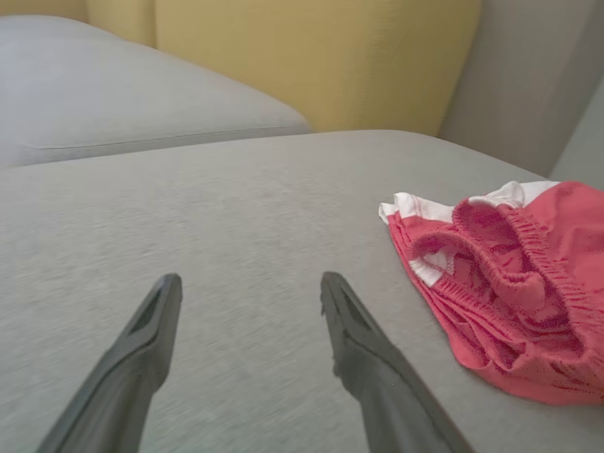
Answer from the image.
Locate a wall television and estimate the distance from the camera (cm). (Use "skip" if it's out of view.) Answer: skip
What's the range from the camera to the surface at <131, 429>? Use a full sentence. Answer: Measured from the camera, the surface at <131, 429> is 6.4 cm away.
What distance separates the paler grey cushion seen at <111, 93> from the camera? Use a full sentence. (Use "skip" if it's out of view.) Answer: The paler grey cushion seen at <111, 93> lies at roughly 60.1 cm from the camera.
Find the red shorts and give the pixel. (Use "skip" if it's out of view.) Answer: <548, 299>
